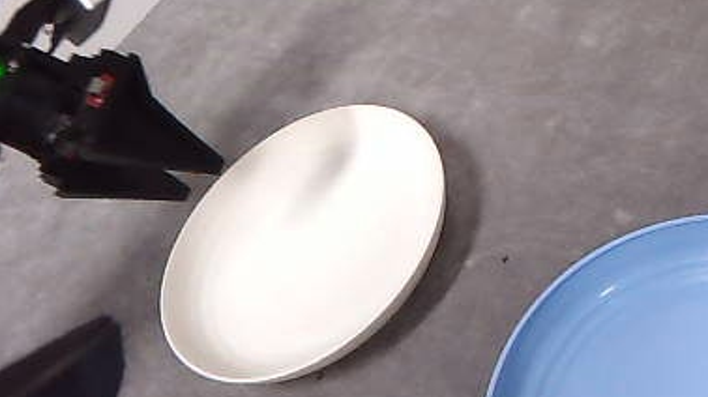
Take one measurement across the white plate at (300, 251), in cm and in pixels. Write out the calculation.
Actual size ≈ 19.6 cm
Opposite edges: (187, 365), (423, 129)
Size in pixels = √((423 − 187)² + (365 − 129)²) = 334 px
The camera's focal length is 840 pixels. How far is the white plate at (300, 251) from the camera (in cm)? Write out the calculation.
Distance from the camera = focal length × actual size / size in pixels = 840 × 19.6 / 334 = 49.3 cm
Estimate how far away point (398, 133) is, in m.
0.54
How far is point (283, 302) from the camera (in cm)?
51.4
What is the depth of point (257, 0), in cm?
78.1
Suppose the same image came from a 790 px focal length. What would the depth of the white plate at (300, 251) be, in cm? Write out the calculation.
Distance from the camera = focal length × actual size / size in pixels = 790 × 19.6 / 334 = 46.4 cm
